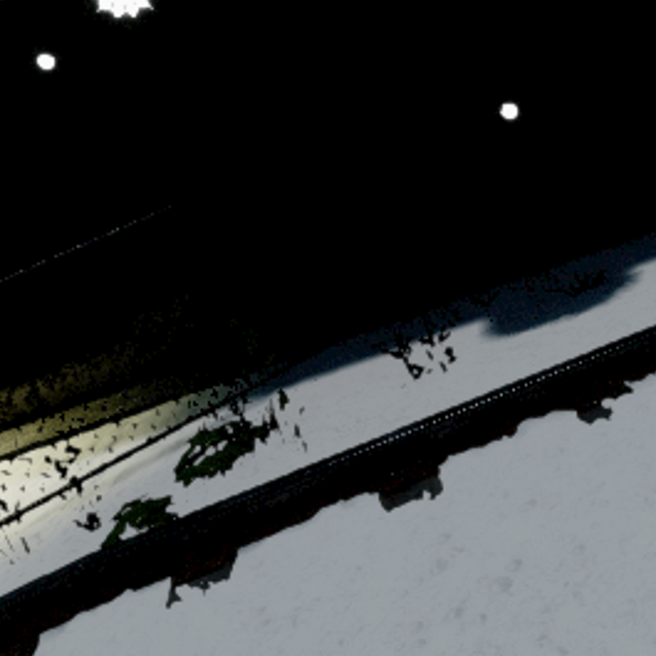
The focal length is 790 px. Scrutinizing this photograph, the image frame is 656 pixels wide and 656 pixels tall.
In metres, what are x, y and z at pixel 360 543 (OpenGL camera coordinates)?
(0.16, -0.81, -3.30)

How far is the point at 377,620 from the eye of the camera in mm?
2888

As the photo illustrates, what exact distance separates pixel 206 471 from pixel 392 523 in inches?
52.7

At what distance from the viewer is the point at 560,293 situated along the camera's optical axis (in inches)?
210

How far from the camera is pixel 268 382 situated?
6.25 metres

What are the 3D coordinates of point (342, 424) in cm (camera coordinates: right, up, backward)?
(12, -48, -433)

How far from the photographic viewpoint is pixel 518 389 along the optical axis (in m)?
3.46

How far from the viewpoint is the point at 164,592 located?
11.9ft

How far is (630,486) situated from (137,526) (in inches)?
84.0

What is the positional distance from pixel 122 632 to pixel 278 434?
146 centimetres

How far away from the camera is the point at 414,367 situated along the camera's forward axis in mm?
4490

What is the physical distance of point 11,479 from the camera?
6.83m

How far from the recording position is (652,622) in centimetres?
229

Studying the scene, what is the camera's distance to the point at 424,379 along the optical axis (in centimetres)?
441

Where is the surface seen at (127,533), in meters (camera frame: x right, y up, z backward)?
(-0.92, -0.95, -4.28)
